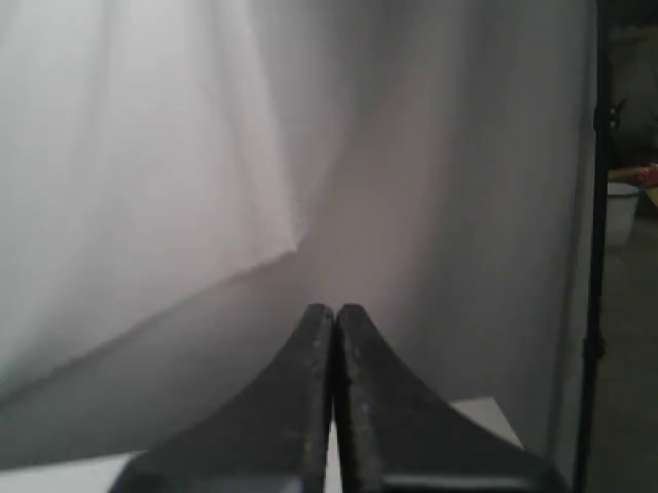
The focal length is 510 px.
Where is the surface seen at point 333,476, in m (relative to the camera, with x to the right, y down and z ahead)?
(0.007, 0.298, 0.606)

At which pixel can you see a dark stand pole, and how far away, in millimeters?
(596, 236), 907 millimeters

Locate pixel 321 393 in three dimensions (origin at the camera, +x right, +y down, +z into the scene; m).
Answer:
(-0.001, 0.026, 0.078)

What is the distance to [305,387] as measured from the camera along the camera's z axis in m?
0.079

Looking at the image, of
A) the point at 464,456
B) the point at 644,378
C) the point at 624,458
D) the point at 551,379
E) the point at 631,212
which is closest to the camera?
the point at 464,456

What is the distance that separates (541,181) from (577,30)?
0.231 m

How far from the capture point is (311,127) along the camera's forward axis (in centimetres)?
73.0

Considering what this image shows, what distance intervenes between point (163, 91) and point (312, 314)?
25.32 inches

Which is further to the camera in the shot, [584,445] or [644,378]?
[644,378]

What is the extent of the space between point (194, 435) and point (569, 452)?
1211 mm

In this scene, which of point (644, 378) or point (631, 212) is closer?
point (644, 378)

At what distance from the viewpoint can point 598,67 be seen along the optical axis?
2.499 feet

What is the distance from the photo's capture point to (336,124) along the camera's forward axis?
737 mm

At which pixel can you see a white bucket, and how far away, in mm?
[622,211], 2578 mm

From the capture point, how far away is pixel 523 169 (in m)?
0.823

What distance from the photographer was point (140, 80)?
678mm

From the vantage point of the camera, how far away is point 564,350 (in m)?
0.973

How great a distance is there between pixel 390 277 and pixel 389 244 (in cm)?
6.2

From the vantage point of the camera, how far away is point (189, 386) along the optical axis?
0.900 metres
